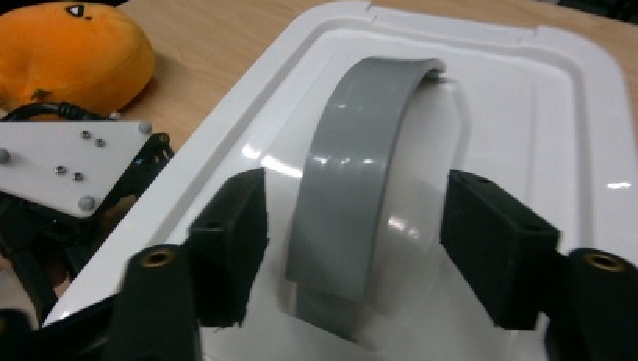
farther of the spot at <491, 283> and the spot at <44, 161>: the spot at <44, 161>
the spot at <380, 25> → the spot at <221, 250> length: 17 centimetres
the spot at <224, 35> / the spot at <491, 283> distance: 45 centimetres
